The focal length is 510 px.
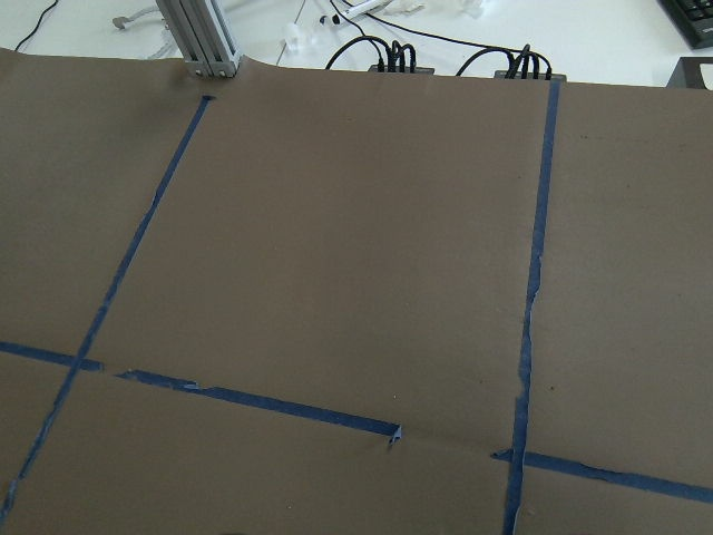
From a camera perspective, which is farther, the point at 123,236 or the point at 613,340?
the point at 123,236

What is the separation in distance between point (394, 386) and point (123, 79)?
1.758ft

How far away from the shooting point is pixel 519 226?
48.2 cm

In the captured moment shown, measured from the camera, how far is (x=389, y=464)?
39.5cm

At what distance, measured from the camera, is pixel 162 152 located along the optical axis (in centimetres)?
59.4

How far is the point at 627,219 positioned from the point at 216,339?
391 mm

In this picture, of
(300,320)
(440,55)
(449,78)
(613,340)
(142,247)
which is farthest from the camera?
(440,55)

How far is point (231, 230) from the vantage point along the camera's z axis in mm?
526

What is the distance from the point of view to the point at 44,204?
579mm

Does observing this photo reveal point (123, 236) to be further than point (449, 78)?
No

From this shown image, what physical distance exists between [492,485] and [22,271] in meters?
0.50

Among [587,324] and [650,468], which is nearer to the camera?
[650,468]

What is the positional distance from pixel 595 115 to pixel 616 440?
12.93 inches

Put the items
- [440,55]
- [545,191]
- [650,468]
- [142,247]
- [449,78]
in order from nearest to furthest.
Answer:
[650,468], [545,191], [142,247], [449,78], [440,55]

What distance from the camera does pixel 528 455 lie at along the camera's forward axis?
0.39 meters

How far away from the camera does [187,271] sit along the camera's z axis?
50.8cm

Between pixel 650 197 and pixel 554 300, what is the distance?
144 mm

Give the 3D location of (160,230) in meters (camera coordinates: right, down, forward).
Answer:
(-0.206, -0.037, 0.538)

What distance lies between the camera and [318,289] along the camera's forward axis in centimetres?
47.9

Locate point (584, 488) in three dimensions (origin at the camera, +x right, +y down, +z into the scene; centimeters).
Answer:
(16.2, 16.0, 36.9)

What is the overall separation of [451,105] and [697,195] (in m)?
0.26

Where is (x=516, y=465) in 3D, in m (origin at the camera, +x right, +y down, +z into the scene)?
(0.118, 0.148, 0.383)

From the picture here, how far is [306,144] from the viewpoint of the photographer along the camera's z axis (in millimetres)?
569
